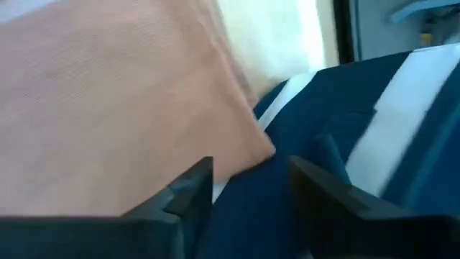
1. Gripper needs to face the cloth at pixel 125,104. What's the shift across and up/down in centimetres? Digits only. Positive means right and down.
-8.0, -1.7
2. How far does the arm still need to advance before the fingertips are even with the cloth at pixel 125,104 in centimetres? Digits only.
5.2
